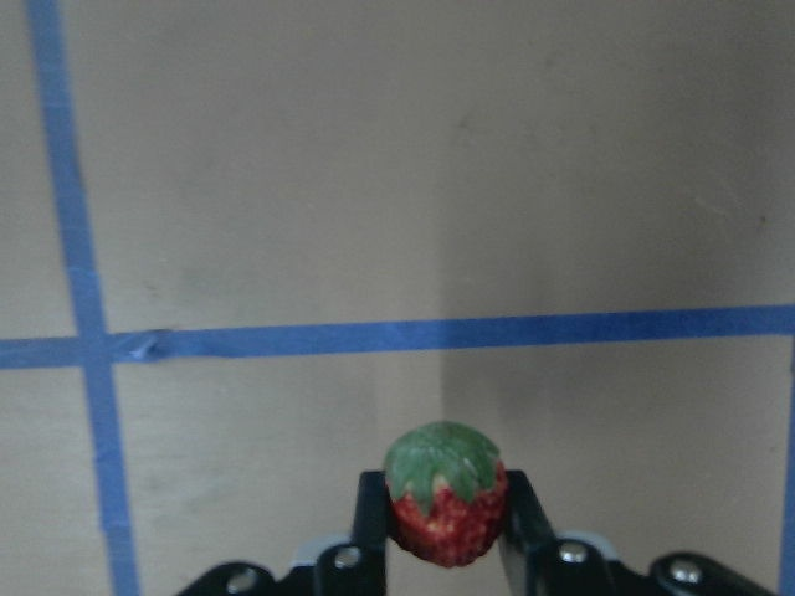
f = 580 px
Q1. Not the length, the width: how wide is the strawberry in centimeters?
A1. 2.8 cm

